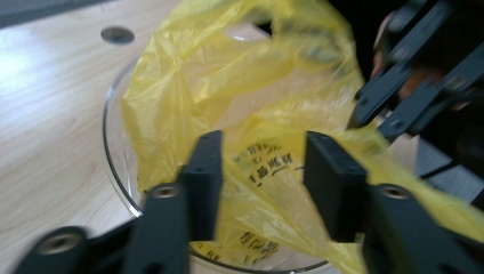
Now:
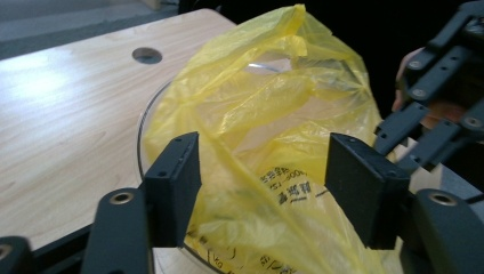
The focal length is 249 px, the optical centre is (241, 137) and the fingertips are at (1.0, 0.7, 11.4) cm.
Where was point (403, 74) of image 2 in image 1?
[382, 39]
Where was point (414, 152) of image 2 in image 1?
[397, 117]
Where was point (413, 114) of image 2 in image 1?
[395, 78]
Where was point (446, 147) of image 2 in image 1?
[427, 112]
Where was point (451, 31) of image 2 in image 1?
out of view
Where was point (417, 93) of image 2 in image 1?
[399, 53]
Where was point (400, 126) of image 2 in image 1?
[381, 90]
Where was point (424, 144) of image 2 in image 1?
[405, 109]
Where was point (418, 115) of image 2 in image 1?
[399, 80]
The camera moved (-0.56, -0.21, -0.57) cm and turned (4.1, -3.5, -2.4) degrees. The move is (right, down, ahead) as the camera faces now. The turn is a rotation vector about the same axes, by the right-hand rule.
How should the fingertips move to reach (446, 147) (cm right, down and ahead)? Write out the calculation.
Same point in image 1: (427, 112)
Lens distortion: small
Without the rotation = (427, 112) rotated by (-4.1, 3.5, 2.4) degrees = (452, 138)
Shift in y = 138 - 147 = -9 px, too small to triangulate
Estimated depth ≈ 13.3 cm
Right of the camera ≈ 11.1 cm
Down from the camera ≈ 0.6 cm
Offset = (right, down, depth) - fingertips = (11.1, 0.6, 13.3) - (1.0, 0.7, 11.4) = (10.1, -0.1, 1.9) cm
Would closing now pinch that exact spot? no
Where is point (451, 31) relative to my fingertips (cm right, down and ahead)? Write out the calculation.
Same point in image 1: out of view, so can't triangulate
Estimated depth ≈ 14.7 cm
Right of the camera = (x - centre x) · depth / focal length = (451 - 241) · 14.7 / 249 = 12.4 cm
Down from the camera = (y - centre y) · depth / focal length = (31 - 137) · 14.7 / 249 = -6.3 cm
Offset = (right, down, depth) - fingertips = (12.4, -6.3, 14.7) - (1.0, 0.7, 11.4) = (11.4, -7.0, 3.3) cm
Would closing now pinch that exact spot? no
